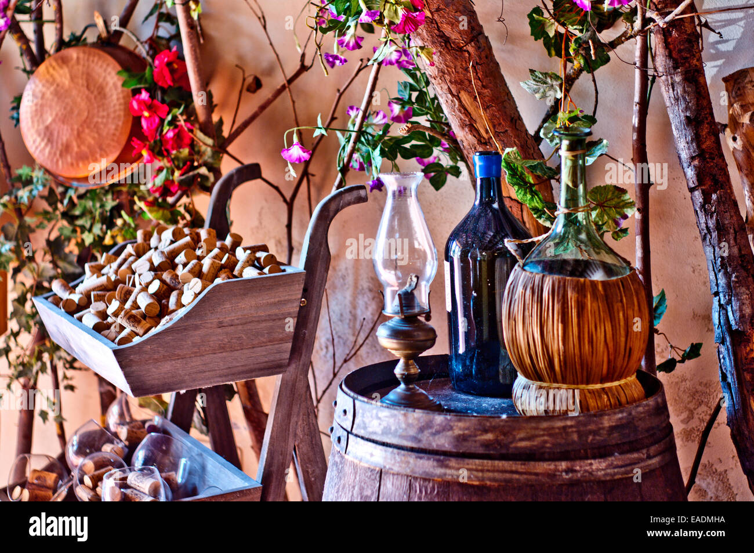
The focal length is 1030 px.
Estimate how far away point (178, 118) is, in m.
2.416
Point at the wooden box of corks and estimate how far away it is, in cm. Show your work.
Location: (176, 311)
Opposite edges: (43, 320), (298, 304)
Apparent span = sqrt((298 - 43)^2 + (320 - 304)^2) = 256 px
True span ≈ 45.0 cm
Depth = focal length * true span / apparent span = 1030 * 45.0 / 256 = 181.1 cm
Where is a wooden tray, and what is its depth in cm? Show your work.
Location: (195, 338)
Opposite edges: (68, 351), (294, 320)
Apparent span = sqrt((294 - 68)^2 + (351 - 320)^2) = 228 px
True span ≈ 38.8 cm
Depth = focal length * true span / apparent span = 1030 * 38.8 / 228 = 175.3 cm
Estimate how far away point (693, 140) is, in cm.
161.1
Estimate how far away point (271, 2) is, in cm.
248.5
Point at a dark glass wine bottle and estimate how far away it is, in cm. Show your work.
Location: (481, 285)
Opposite edges: (477, 394), (485, 151)
Apparent span = sqrt((485 - 477)^2 + (394 - 151)^2) = 243 px
True span ≈ 37.5 cm
Depth = focal length * true span / apparent span = 1030 * 37.5 / 243 = 159.0 cm
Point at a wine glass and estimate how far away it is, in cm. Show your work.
Location: (170, 463)
Opposite edges: (143, 440), (198, 487)
Apparent span = sqrt((198 - 143)^2 + (487 - 440)^2) = 72 px
True span ≈ 13.6 cm
Depth = focal length * true span / apparent span = 1030 * 13.6 / 72 = 194.6 cm
